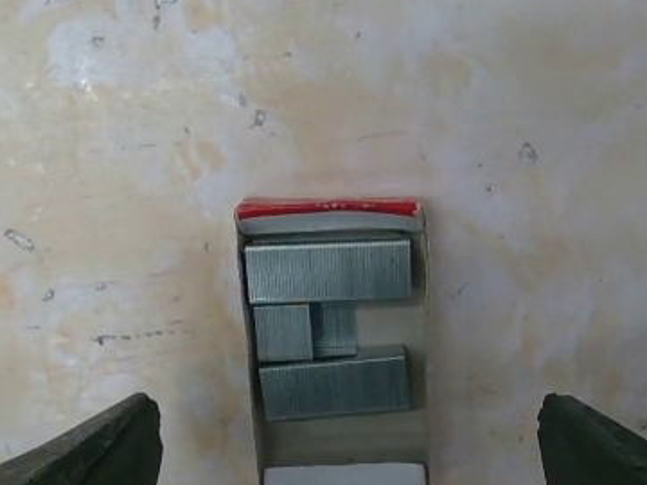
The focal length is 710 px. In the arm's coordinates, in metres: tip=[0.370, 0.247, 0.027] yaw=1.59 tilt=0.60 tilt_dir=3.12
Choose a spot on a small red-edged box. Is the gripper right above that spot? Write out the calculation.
Small red-edged box: pixel (333, 270)
Going straight down, the gripper lands at: (353, 403)
Offset right in the image ~ -0.004 m
Offset up in the image ~ 0.029 m
Image right, in the arm's axes = (cos(yaw), sin(yaw)) = (cos(1.59), sin(1.59)) = (-0.019, 1.000)
Image up, in the arm's axes = (-sin(yaw), cos(yaw)) = (-1.000, -0.019)
Move = offset right * image right + offset up * image up = -0.004 * (-0.019, 1.000) + 0.029 * (-1.000, -0.019) = (-0.029, -0.005) m
Target = tip + move = (0.370, 0.247) + (-0.029, -0.005) = (0.341, 0.242) m
Length of the move = sqrt((-0.029)**2 + (-0.005)**2) = 0.029 m
Lined up (within 0.02 m)? 0.029 >= 0.02, so no
